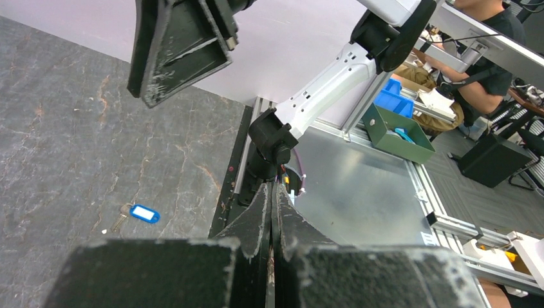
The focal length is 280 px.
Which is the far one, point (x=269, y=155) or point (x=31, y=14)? Point (x=31, y=14)
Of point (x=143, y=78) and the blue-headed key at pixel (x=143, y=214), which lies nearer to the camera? Point (x=143, y=78)
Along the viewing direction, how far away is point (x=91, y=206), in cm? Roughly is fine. Roughly 44 cm
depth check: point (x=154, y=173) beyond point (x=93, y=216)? Yes
